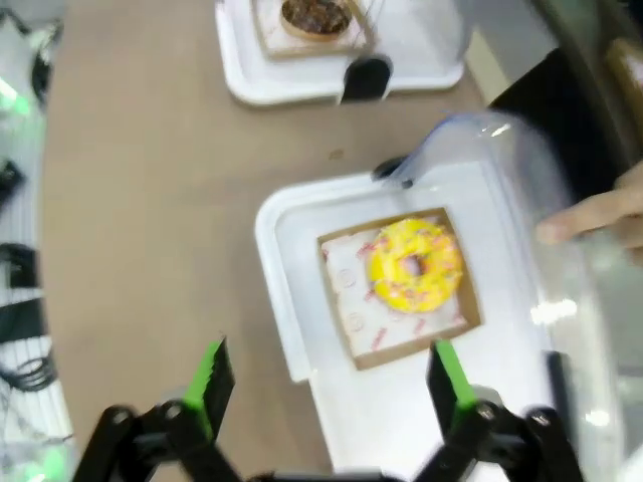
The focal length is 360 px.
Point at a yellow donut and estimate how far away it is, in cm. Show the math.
Location: (416, 261)
Edge pixels: (414, 218), (414, 311)
Size in pixels = 311 - 218 = 93 px
Physical size: about 9.2 cm
Depth = focal length * physical size / size in pixels = 360 * 9.2 / 93 = 35.6 cm
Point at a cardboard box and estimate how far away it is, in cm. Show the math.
Location: (367, 320)
Edge pixels: (331, 306), (468, 265)
Size in pixels = sqrt((468 - 331)^2 + (306 - 265)^2) = 143 px
Physical size: about 14.6 cm
Depth = focal length * physical size / size in pixels = 360 * 14.6 / 143 = 36.8 cm
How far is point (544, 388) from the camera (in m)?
0.37
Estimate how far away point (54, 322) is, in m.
0.31
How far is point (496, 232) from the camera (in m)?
0.40
